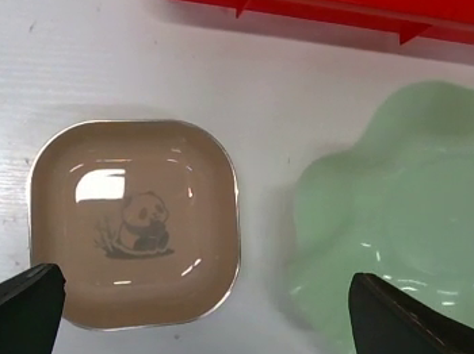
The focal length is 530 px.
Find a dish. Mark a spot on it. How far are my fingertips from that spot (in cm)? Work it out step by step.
Where the fingertips would meet: at (203, 279), depth: about 14.9 cm
Dish: at (133, 197), depth: about 39.6 cm
Ahead = object depth - fingertip depth = 39.6 - 14.9 = 24.7 cm
Right of the fingertips: about -6.2 cm
Down from the fingertips: about -3.3 cm
Total distance = sqrt(ahead^2 + right^2 + down^2) = sqrt(24.7^2 + (-6.2)^2 + (-3.3)^2) = 25.7 cm
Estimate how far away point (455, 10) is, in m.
0.382
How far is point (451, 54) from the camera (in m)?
0.468
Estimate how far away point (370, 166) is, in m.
0.349
